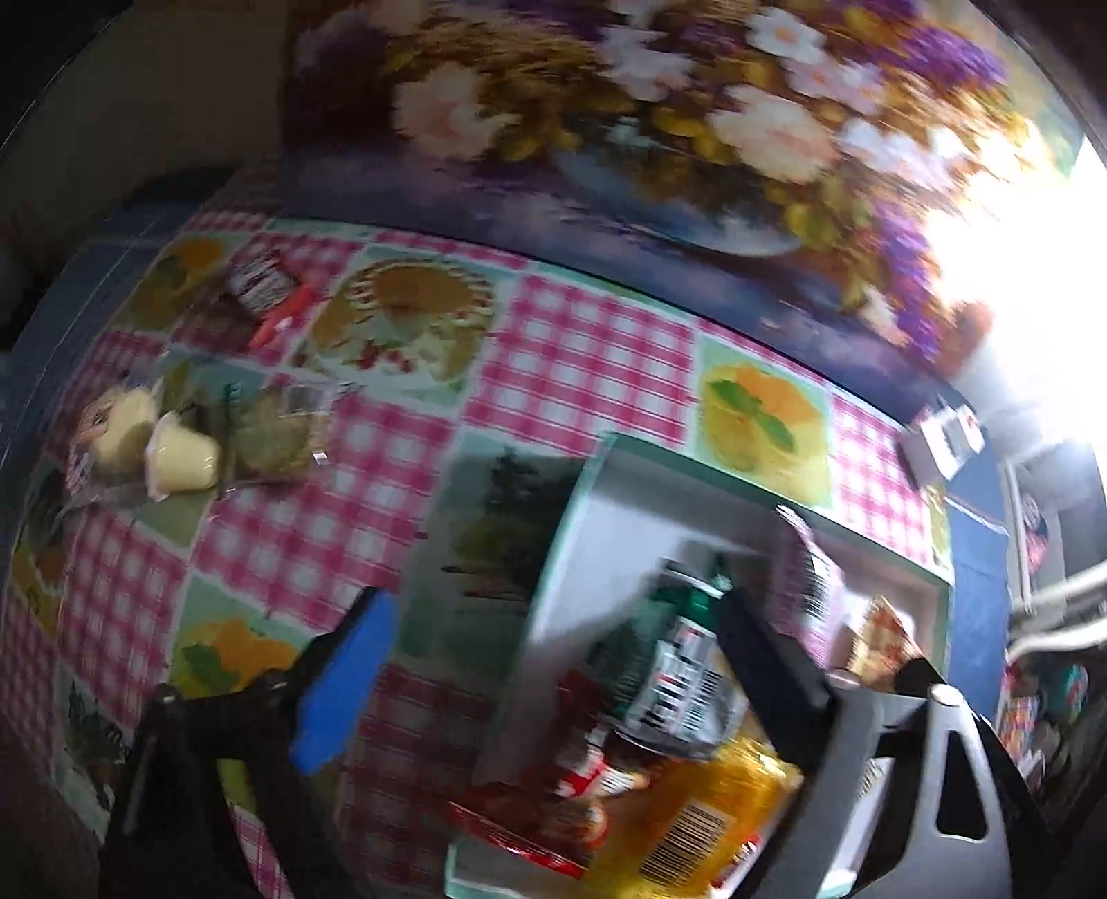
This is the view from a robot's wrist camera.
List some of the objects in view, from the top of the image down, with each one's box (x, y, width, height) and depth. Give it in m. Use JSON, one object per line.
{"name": "floral painting", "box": [291, 252, 220, 154], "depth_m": 0.235}
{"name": "red snack wrapper", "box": [226, 252, 92, 98], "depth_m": 0.203}
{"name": "floral painting", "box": [695, 339, 137, 170], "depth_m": 0.251}
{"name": "clear plastic snack packet", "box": [224, 383, 125, 106], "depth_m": 0.178}
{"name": "white box with green rim", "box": [445, 434, 505, 465], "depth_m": 0.213}
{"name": "pink snack package", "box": [765, 506, 81, 162], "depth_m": 0.167}
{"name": "green snack bag", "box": [585, 586, 98, 130], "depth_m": 0.146}
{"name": "brown snack packet", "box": [846, 596, 77, 95], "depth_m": 0.176}
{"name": "red candy packet", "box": [447, 669, 218, 210], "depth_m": 0.118}
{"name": "red snack wrapper", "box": [448, 784, 160, 95], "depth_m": 0.120}

